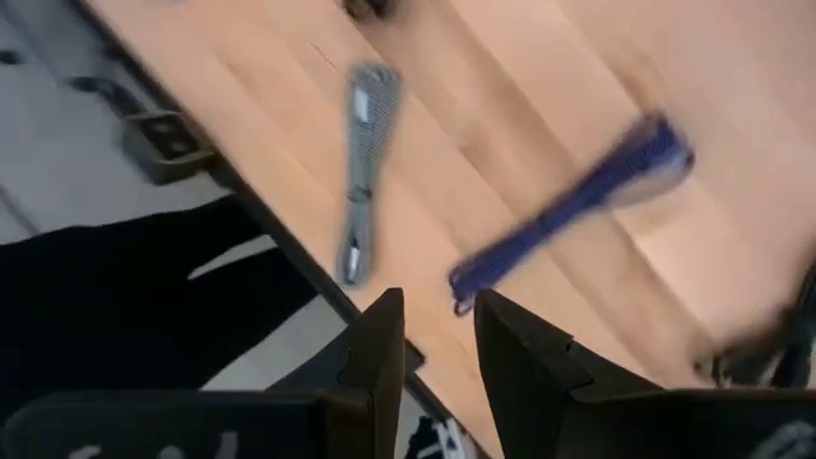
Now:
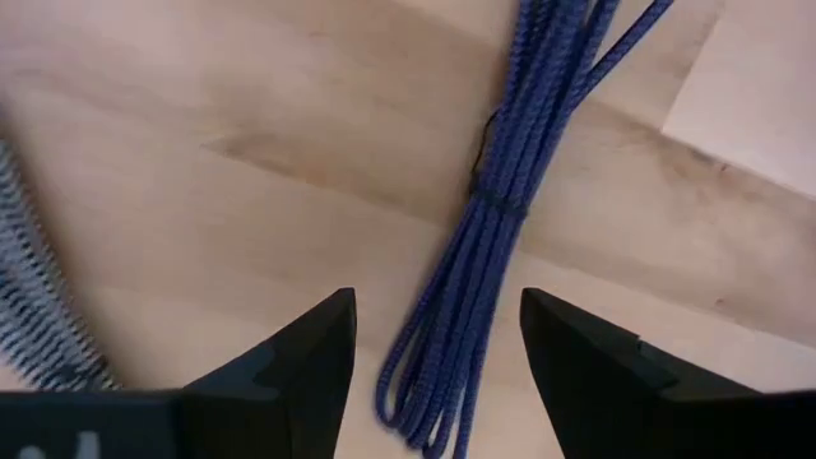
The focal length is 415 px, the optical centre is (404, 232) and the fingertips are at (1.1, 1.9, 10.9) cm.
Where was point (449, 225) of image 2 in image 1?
[519, 221]
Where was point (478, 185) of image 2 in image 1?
[542, 214]
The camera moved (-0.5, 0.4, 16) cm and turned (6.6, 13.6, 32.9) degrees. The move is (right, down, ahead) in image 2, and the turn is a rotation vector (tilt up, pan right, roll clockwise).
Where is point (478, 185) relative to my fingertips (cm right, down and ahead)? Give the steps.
Same point in image 1: (542, 214)
Lens distortion: small
Without the rotation = (542, 214) rotated by (-6.6, -13.6, -32.9) degrees = (426, 218)
Parallax in x = 426 - 478 = -52 px
Pixels from centre = 426 - 404 = 22 px
Depth = (focal length * move right - pixels from centre * move ahead) / parallax = (415 * (-0.5) - 22 * 16) / (-52) = (-207.5 - 352) / (-52) = -559.5 / (-52) = 10.8 cm
Right of the camera = (x - centre x) * depth / focal length = (478 - 404) * 10.8 / 415 = 1.9 cm
Down from the camera = (y - centre y) * depth / focal length = (185 - 232) * 10.8 / 415 = -1.2 cm
From the fingertips = (right, down, depth) - fingertips = (1.9, -1.2, 10.8) - (1.1, 1.9, 10.9) = (0.8, -3.1, -0.1) cm
Between the fingers? no
